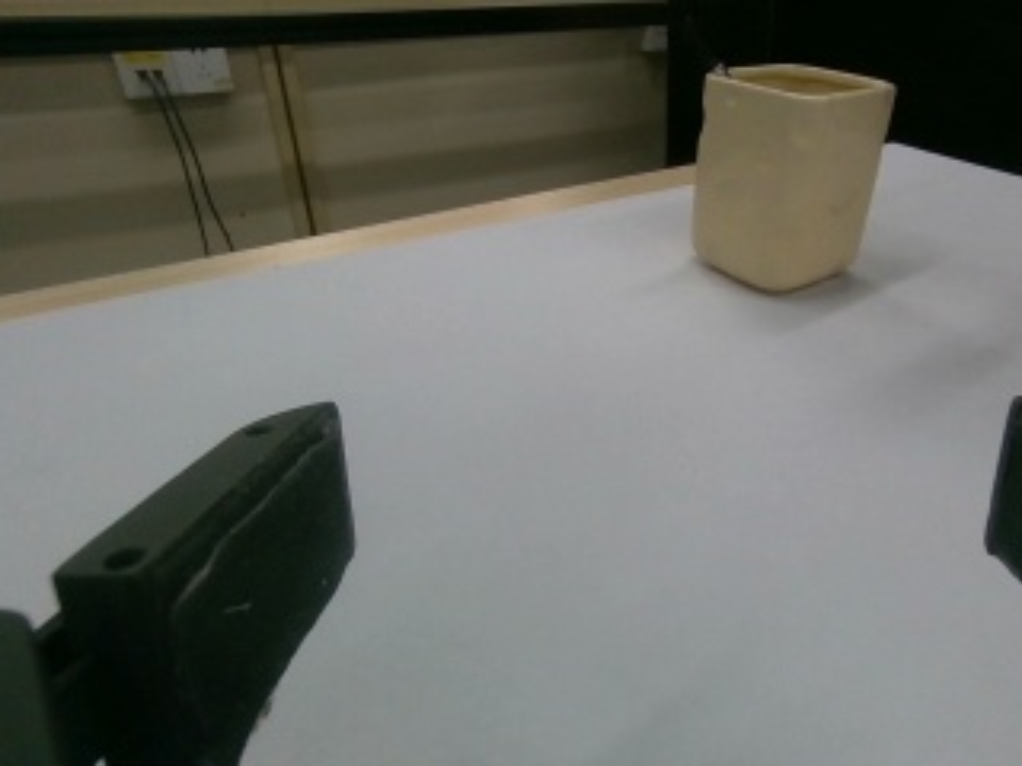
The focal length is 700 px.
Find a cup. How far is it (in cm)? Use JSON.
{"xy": [787, 173], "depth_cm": 35.2}
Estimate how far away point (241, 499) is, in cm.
6.6
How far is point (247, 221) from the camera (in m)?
1.393
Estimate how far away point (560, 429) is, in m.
0.285
